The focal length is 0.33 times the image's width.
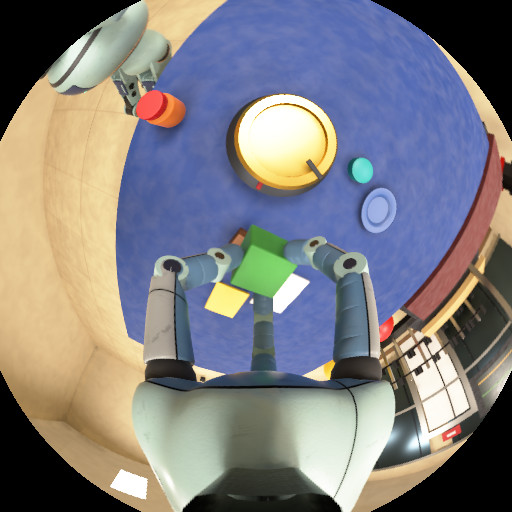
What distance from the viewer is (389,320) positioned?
1.354 metres

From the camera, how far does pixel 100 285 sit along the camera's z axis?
1.595 metres

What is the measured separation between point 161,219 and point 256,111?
321 millimetres

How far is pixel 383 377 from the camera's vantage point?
2.268 m

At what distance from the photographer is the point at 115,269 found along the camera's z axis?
142.9 centimetres

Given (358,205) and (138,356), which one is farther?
(138,356)

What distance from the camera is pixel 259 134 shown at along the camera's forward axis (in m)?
0.190

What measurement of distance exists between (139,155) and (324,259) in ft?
1.406

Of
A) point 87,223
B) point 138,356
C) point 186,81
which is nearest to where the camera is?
point 186,81

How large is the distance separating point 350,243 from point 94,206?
1.962 m

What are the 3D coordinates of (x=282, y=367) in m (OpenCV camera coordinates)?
(0.148, 0.624, 0.796)

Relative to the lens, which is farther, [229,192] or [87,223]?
[87,223]

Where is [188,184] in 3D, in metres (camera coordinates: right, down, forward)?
(-0.145, -0.154, 0.321)

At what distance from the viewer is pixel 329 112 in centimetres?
23.1

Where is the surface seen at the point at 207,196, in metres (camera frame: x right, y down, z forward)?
(-0.104, -0.128, 0.337)

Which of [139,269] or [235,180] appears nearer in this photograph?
[235,180]

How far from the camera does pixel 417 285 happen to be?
47.8 centimetres

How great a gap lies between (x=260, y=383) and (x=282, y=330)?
24.49 inches

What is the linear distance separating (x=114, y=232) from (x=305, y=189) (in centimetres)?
169.9

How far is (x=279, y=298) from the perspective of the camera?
0.479 metres

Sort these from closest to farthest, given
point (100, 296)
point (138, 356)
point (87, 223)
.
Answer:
1. point (87, 223)
2. point (100, 296)
3. point (138, 356)

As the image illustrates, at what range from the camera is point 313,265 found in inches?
4.24

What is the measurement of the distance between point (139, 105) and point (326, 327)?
32.74 inches
